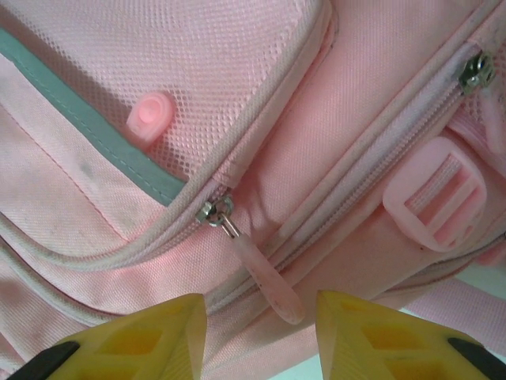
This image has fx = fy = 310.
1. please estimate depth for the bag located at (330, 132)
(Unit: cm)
9.4 centimeters
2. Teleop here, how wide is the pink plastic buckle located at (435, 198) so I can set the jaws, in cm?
2.9 centimeters
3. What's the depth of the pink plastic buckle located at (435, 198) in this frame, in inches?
3.8 inches
